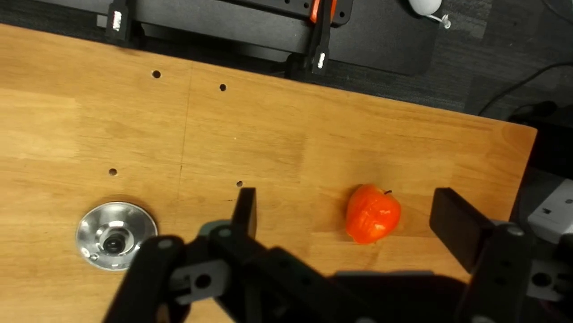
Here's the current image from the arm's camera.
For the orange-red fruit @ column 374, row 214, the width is 7.7cm.
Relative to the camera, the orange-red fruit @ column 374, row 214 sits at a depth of 45.3cm.
